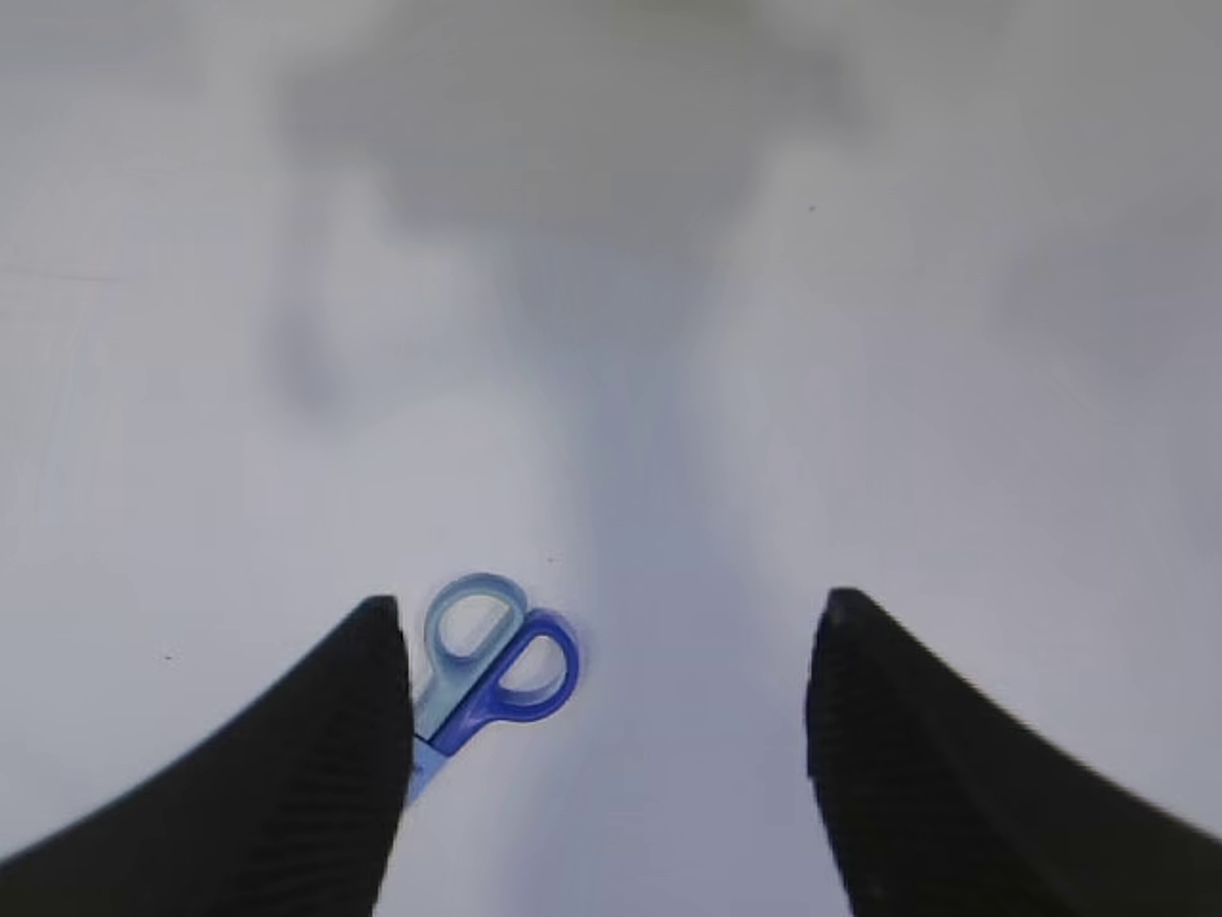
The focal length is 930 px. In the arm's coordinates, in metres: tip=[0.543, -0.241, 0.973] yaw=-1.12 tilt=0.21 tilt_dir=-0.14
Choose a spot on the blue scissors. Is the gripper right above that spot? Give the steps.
Blue scissors: at (487, 671)
Where the gripper would land: (528, 361)
Error right in the picture ≈ -0.015 m
Error up in the picture ≈ -0.098 m
Picture right, in the arm's axes = (cos(yaw), sin(yaw)) = (cos(-1.12), sin(-1.12)) = (0.436, -0.900)
Picture up, in the arm's axes = (-sin(yaw), cos(yaw)) = (0.900, 0.436)
Move = error right * picture right + error up * picture up = -0.015 * (0.436, -0.900) + (-0.098) * (0.900, 0.436) = (-0.095, -0.029) m
Target = tip + move = (0.543, -0.241) + (-0.095, -0.029) = (0.448, -0.270) m
Length of the move = sqrt((-0.095)^2 + (-0.029)^2) = 0.099 m
Lined up (within 0.02 m)? 0.099 >= 0.02, so no
